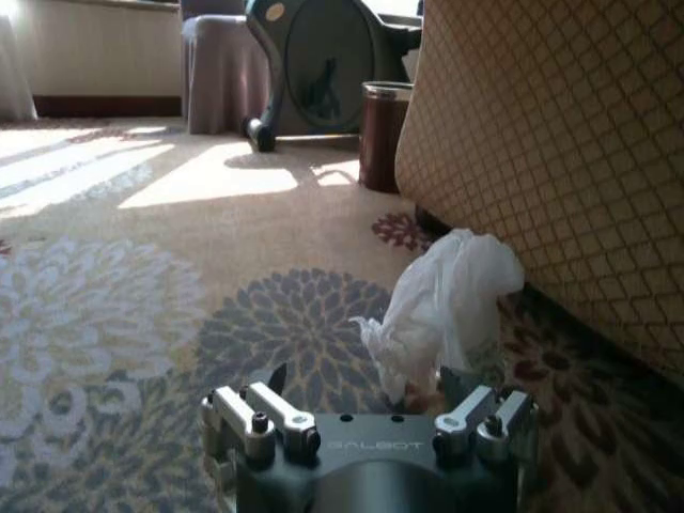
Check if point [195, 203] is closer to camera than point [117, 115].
Yes.
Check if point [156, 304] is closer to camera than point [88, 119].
Yes.
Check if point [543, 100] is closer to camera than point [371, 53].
Yes.
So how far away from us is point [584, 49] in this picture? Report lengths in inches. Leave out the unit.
20.5
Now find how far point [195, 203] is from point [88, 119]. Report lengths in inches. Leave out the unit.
60.7
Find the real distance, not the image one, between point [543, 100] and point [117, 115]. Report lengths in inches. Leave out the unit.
91.9
